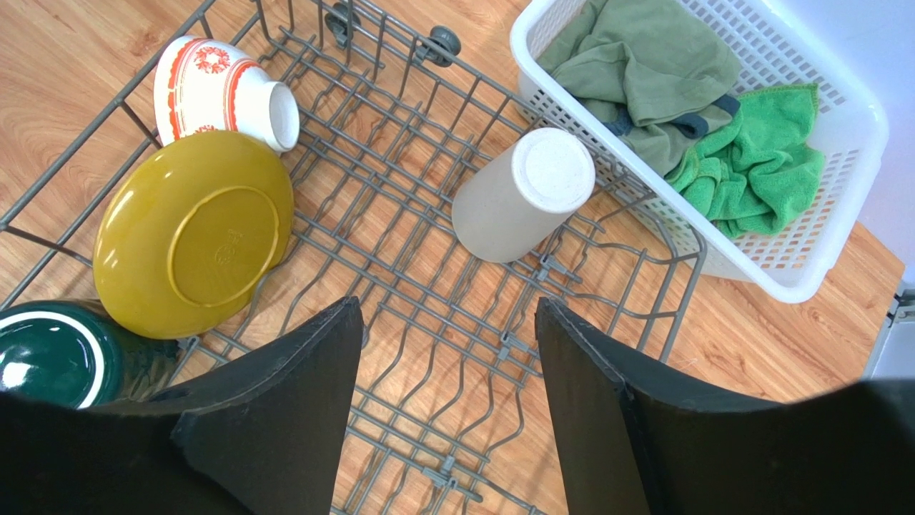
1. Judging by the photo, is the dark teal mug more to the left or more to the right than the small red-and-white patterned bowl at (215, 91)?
left
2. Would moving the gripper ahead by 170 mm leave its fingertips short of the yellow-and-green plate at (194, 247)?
No
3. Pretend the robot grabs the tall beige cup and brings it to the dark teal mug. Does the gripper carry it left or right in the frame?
left
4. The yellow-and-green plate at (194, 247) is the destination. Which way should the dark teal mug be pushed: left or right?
right
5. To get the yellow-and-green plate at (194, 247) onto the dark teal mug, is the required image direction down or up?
down
